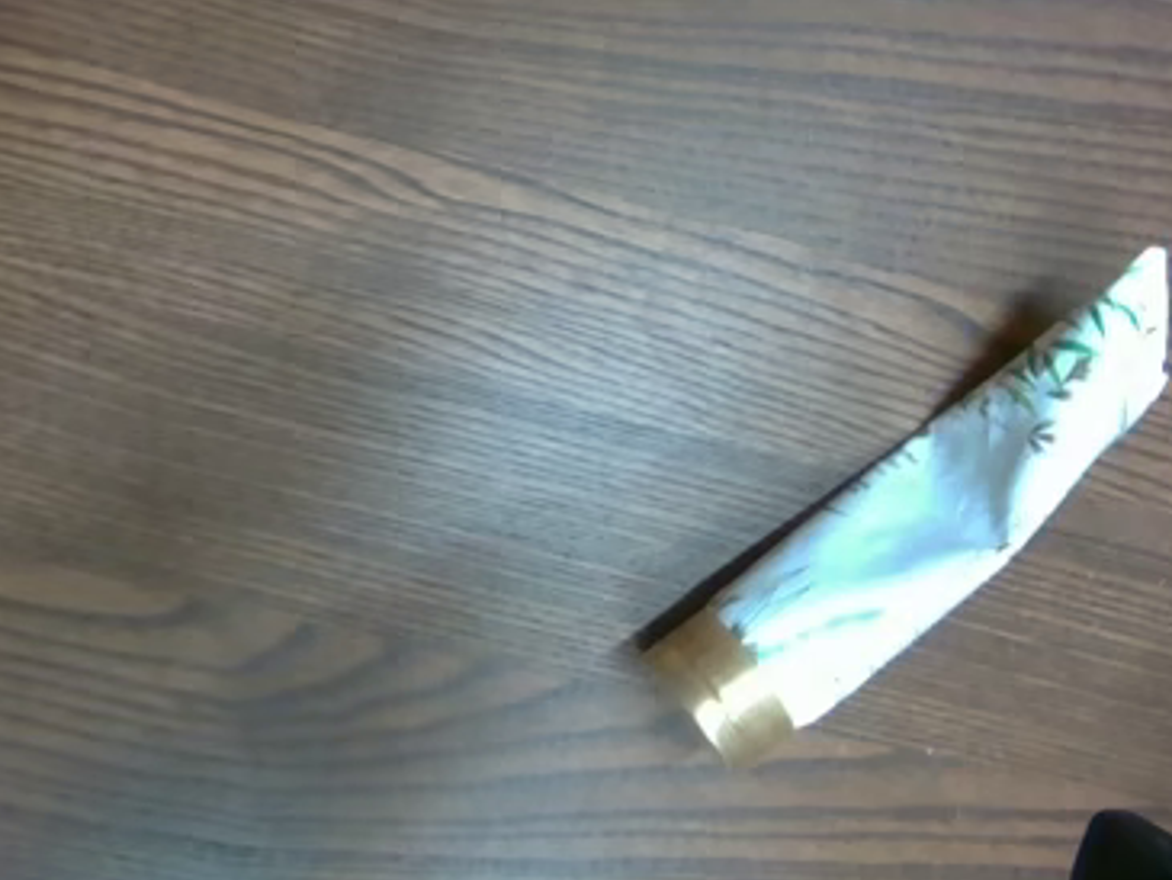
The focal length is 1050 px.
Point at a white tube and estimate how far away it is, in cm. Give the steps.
Location: (903, 544)
Opposite edges: (695, 717), (1168, 327)
Size in the image = √((1168 - 695)² + (717 - 327)²) = 613 px
True size ≈ 19.6 cm
Depth = focal length · true size / size in the image = 1050 · 19.6 / 613 = 33.6 cm
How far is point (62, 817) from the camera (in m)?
0.344
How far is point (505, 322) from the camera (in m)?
0.350
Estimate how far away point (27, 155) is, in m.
0.333
